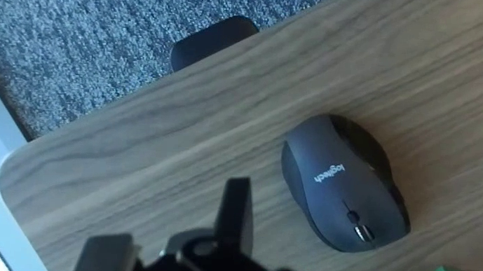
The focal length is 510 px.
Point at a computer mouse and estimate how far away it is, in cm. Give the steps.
Position in the image: (337, 170)
Edges: (314, 117), (370, 249)
Apparent size = √((370 − 314)² + (249 − 117)²) = 143 px
Actual size ≈ 9.8 cm
Depth = focal length × actual size / apparent size = 510 × 9.8 / 143 = 35.0 cm
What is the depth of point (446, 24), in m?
0.335
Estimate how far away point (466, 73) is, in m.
0.343
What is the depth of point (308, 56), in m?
0.344
